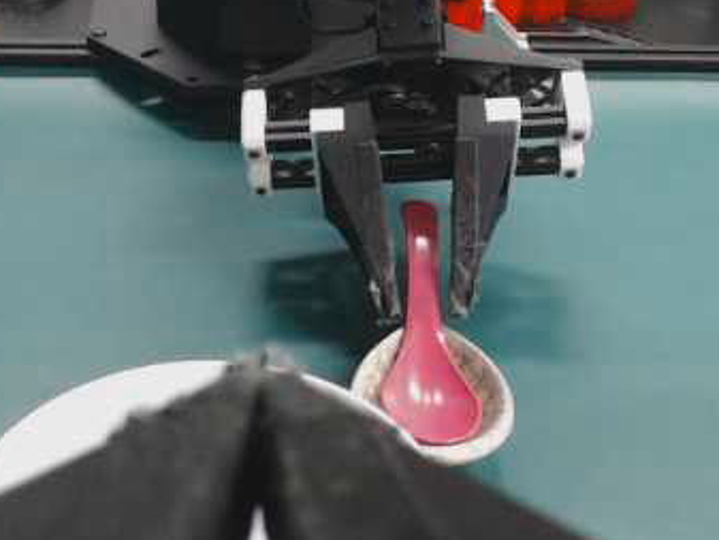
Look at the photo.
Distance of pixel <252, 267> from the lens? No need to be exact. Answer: about 603 mm
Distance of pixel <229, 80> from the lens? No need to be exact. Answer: about 699 mm
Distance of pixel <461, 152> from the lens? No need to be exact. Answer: about 523 mm
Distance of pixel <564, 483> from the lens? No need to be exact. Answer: about 502 mm
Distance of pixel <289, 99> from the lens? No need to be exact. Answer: about 547 mm
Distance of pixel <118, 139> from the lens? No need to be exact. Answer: about 688 mm
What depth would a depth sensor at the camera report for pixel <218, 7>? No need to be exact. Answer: about 703 mm
